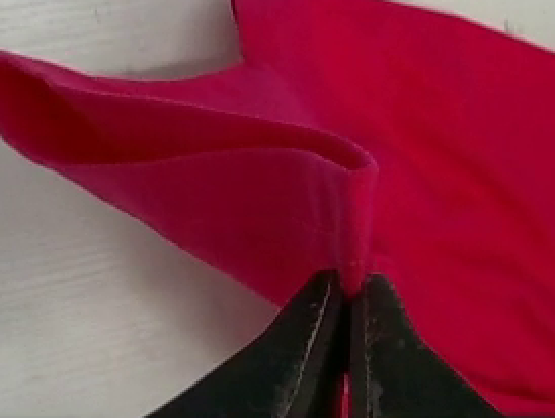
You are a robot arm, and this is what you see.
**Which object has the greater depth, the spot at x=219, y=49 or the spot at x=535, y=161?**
the spot at x=535, y=161

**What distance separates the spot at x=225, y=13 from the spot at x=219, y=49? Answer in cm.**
about 1.7 centimetres

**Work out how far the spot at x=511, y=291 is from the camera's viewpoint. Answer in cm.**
about 47.3 centimetres

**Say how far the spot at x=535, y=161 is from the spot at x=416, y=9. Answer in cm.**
about 12.4 centimetres

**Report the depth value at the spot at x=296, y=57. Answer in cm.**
about 38.5 centimetres

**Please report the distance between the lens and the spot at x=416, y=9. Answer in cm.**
about 41.4 centimetres

